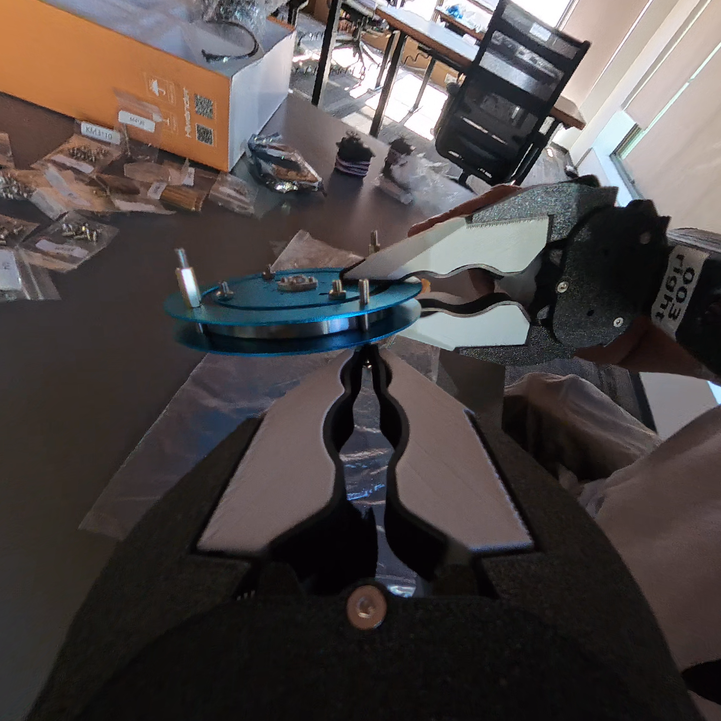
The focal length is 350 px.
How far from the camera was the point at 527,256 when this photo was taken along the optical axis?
0.175 m

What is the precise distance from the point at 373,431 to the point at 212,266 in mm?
195

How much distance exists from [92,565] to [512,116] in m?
2.374

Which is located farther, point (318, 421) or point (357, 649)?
point (318, 421)

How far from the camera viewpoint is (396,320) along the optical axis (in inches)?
5.97

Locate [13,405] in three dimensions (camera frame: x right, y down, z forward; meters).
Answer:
(-0.185, 0.024, 0.192)

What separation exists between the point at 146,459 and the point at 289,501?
165 millimetres

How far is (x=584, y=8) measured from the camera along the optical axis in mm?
4047

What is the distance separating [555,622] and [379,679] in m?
0.028

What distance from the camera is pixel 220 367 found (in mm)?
247

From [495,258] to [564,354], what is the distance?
2.95 inches

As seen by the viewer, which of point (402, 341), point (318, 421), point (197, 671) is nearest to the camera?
point (197, 671)

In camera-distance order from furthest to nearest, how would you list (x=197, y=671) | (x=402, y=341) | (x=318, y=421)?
(x=402, y=341), (x=318, y=421), (x=197, y=671)

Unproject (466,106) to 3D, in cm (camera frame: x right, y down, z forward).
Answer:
(56.3, -133.4, 191.2)

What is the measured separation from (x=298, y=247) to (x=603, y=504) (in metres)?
0.406

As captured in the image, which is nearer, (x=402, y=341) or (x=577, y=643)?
(x=577, y=643)

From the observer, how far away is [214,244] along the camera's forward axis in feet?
1.062

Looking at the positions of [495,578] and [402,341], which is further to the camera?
[402,341]

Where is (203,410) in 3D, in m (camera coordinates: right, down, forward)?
(-0.099, 0.032, 0.224)

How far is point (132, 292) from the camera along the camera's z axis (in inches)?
10.36

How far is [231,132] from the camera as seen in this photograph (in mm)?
376

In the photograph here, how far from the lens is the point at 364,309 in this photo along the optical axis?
0.136 metres

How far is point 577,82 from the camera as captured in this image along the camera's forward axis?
4.512m
